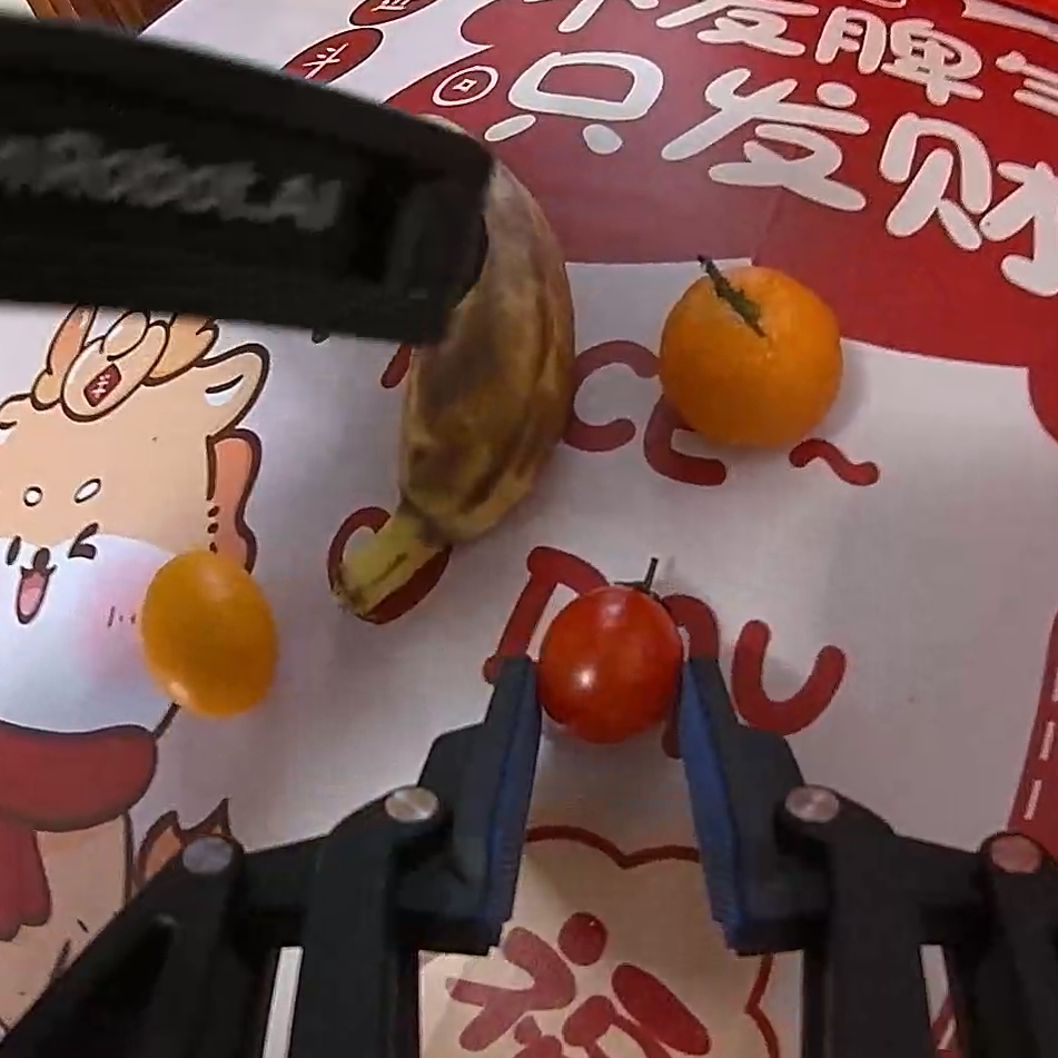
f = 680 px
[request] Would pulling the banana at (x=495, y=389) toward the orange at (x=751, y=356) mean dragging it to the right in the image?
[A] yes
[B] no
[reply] A
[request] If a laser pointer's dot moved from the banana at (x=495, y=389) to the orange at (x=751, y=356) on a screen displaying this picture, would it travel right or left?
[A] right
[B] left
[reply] A
